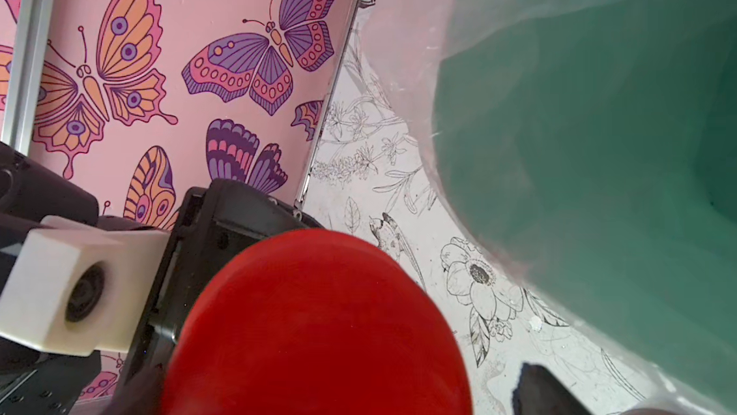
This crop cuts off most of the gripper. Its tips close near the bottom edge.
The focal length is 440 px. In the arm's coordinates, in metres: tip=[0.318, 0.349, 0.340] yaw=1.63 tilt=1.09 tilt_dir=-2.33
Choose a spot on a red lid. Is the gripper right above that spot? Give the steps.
Red lid: pixel (314, 391)
Spot straight below the gripper: (342, 395)
Error right in the image ≈ 0.006 m (measured in the arm's xy plane; from this camera angle, the point appears left of the landing spot)
Error up in the image ≈ 0.004 m
Image right, in the arm's axes = (cos(yaw), sin(yaw)) = (cos(1.63), sin(1.63)) = (-0.059, 0.998)
Image up, in the arm's axes = (-sin(yaw), cos(yaw)) = (-0.998, -0.059)
Move = error right × image right + error up × image up = 0.006 × (-0.059, 0.998) + 0.004 × (-0.998, -0.059) = (-0.004, 0.006) m
New position = tip + move = (0.318, 0.349) + (-0.004, 0.006) = (0.314, 0.355) m
Distance to move = √((-0.004)² + 0.006²) = 0.007 m
Lined up (within 0.02 m)? 0.007 < 0.02, so yes
